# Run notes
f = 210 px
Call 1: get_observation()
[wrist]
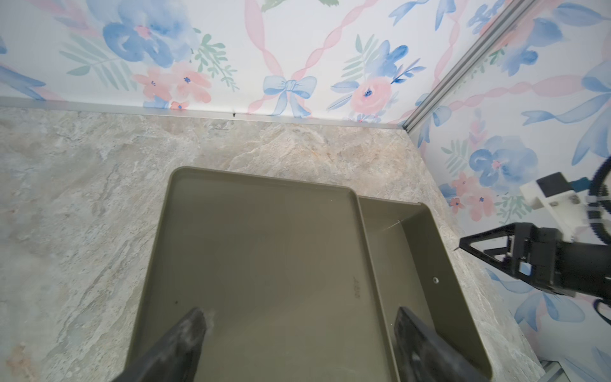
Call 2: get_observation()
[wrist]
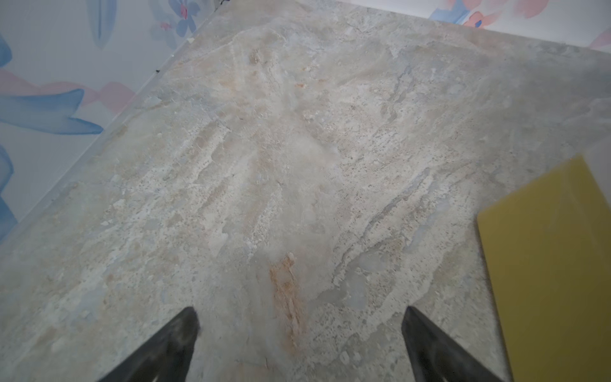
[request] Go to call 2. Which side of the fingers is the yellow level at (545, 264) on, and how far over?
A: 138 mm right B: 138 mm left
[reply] A
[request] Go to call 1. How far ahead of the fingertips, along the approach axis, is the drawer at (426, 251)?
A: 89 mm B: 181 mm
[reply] B
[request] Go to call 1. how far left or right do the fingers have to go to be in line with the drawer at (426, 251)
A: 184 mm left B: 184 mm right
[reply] B
